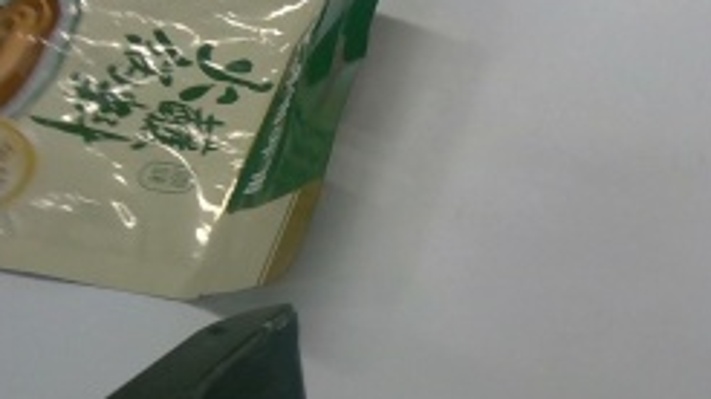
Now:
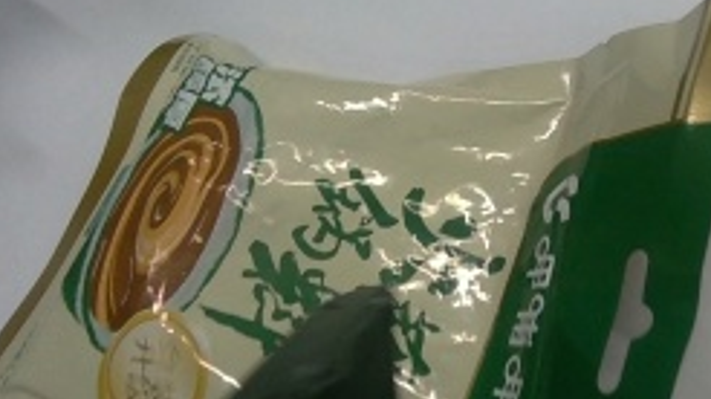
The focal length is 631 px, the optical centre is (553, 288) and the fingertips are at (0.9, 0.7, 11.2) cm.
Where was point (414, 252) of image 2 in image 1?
[205, 80]
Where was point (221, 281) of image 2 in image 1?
[46, 100]
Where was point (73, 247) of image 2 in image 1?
out of view
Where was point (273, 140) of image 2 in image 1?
[89, 9]
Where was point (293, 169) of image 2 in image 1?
[106, 28]
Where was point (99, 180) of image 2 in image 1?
out of view
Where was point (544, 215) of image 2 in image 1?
[297, 49]
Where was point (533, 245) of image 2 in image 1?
[290, 68]
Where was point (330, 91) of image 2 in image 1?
out of view
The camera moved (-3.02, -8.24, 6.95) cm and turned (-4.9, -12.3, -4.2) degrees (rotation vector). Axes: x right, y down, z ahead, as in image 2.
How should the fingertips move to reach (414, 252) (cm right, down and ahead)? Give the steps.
Match in image 1: (205, 80)
Lens distortion: small
With the camera's turn undone = (205, 80) rotated by (4.9, 12.3, 4.2) degrees = (374, 20)
Disparity in y = 20 - 252 = -232 px
Pixels from centre = 20 - 288 = -268 px
Depth = (focal length × move down - pixels from centre × move ahead) / disparity = (631 × (-8.24) - (-268) × 6.95) / (-232) = (-5199.44 - (-1862.6)) / (-232) = -3336.84 / (-232) = 14.4 cm
Right of the camera = (x - centre x) × depth / focal length = (414 - 553) × 14.4 / 631 = -3.2 cm
Down from the camera = (y - centre y) × depth / focal length = (252 - 288) × 14.4 / 631 = -0.8 cm
From the fingertips = (right, down, depth) - fingertips = (-3.2, -0.8, 14.4) - (0.9, 0.7, 11.2) = (-4.1, -1.5, 3.2) cm
Between the fingers? no
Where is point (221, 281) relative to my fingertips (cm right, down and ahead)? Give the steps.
Match in image 1: (46, 100)
Lens distortion: small
With the camera's turn undone = (46, 100) rotated by (4.9, 12.3, 4.2) degrees = (242, 40)
Disparity in y = 40 - 281 = -241 px
Pixels from centre = 40 - 288 = -248 px
Depth = (focal length × move down - pixels from centre × move ahead) / disparity = (631 × (-8.24) - (-248) × 6.95) / (-241) = (-5199.44 - (-1723.6)) / (-241) = -3475.84 / (-241) = 14.4 cm
Right of the camera = (x - centre x) × depth / focal length = (221 - 553) × 14.4 / 631 = -7.6 cm
Down from the camera = (y - centre y) × depth / focal length = (281 - 288) × 14.4 / 631 = -0.2 cm
From the fingertips = (right, down, depth) - fingertips = (-7.6, -0.2, 14.4) - (0.9, 0.7, 11.2) = (-8.5, -0.9, 3.2) cm
Between the fingers? no
